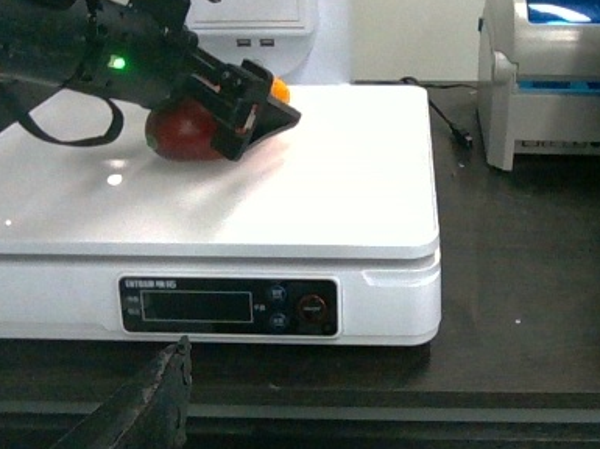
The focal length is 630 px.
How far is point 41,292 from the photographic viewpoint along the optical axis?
41.0 cm

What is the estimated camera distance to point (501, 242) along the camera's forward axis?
1.696ft

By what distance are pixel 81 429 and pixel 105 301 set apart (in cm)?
33.3

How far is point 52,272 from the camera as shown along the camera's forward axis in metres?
0.40

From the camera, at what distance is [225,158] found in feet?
1.56

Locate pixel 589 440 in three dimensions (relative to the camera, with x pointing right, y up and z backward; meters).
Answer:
(0.185, -0.139, -0.383)

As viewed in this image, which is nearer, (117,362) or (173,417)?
(173,417)

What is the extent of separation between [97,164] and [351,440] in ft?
0.88

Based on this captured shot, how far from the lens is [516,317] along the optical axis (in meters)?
0.43

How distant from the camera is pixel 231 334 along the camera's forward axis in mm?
397

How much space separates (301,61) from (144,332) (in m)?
0.37

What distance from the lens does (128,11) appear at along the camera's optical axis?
1.207ft

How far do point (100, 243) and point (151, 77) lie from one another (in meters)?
0.10

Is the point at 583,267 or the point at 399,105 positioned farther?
the point at 399,105

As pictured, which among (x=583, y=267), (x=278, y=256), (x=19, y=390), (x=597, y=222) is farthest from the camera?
(x=597, y=222)

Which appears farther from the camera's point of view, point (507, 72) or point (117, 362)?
point (507, 72)

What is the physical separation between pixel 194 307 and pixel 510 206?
1.037 feet

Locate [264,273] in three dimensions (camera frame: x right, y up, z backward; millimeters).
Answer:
(-20, -29, -380)

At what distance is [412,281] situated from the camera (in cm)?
37.5

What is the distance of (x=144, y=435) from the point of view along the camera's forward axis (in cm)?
8.7

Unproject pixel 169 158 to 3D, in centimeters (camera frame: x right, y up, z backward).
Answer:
(-9.0, 4.6, -45.4)

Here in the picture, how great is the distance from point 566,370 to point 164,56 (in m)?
0.31

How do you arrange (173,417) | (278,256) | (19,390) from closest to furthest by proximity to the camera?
(173,417), (278,256), (19,390)
